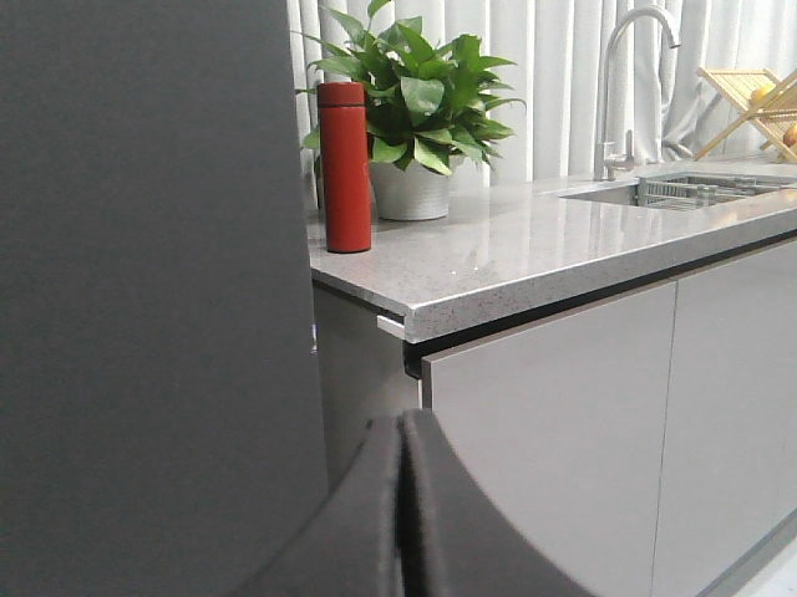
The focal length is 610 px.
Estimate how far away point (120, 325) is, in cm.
44.7
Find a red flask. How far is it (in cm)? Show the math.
Pixel: (345, 166)
Edge pixels: (340, 82), (350, 252)
Size in pixels = √((350 − 340)² + (252 − 82)²) = 170 px
Physical size ≈ 24.2 cm
Distance from the camera = focal length × physical size / size in pixels = 610 × 24.2 / 170 = 86.8 cm
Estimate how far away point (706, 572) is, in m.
1.246
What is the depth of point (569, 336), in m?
0.833
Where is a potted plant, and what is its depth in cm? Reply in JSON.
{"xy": [411, 113], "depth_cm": 100.3}
